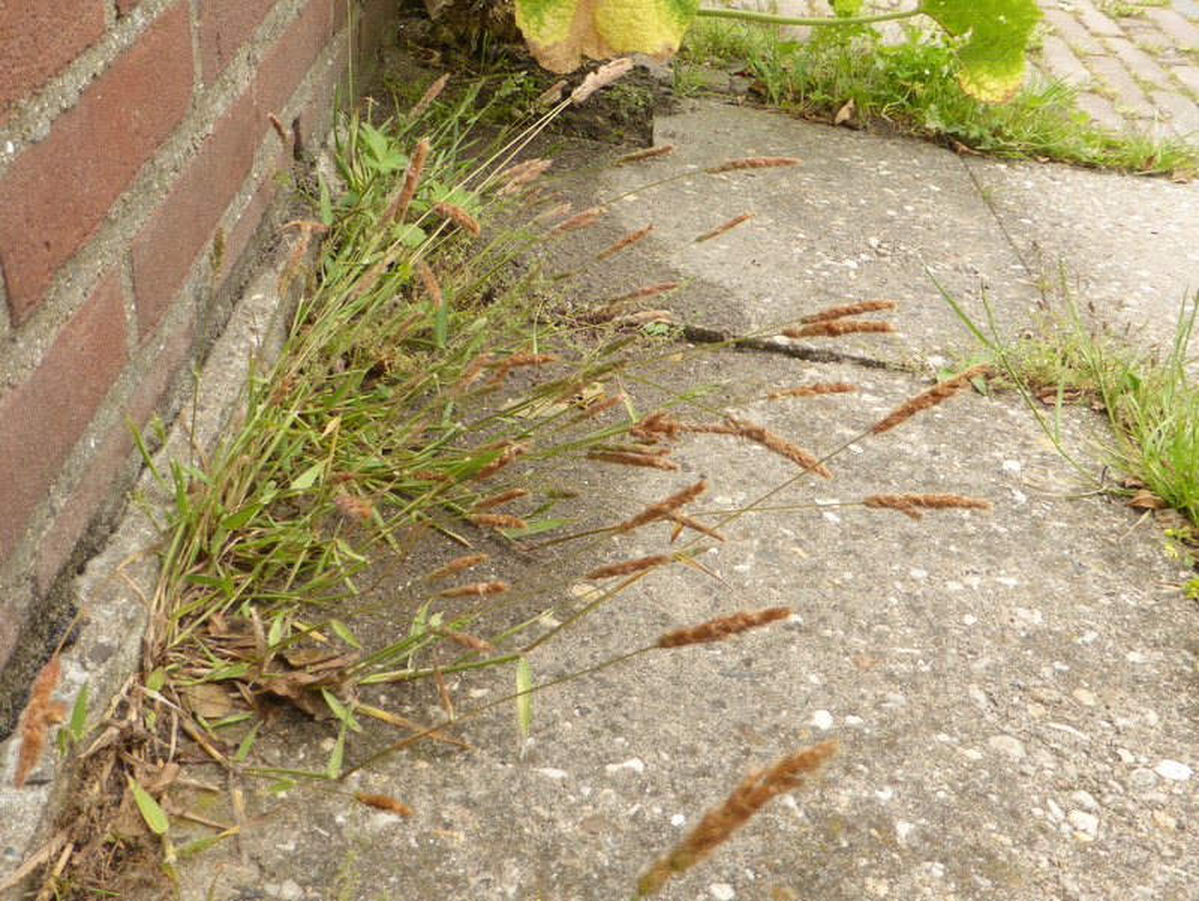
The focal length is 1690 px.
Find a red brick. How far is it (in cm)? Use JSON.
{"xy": [111, 457], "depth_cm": 70.9}
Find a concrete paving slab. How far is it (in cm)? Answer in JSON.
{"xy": [822, 225], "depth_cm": 119.1}
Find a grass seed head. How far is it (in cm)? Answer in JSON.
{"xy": [928, 398], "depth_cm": 62.9}
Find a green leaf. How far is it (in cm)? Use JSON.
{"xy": [523, 694], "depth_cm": 66.2}
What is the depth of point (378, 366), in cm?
93.9
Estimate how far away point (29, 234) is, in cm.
61.1
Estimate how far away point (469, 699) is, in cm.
73.7
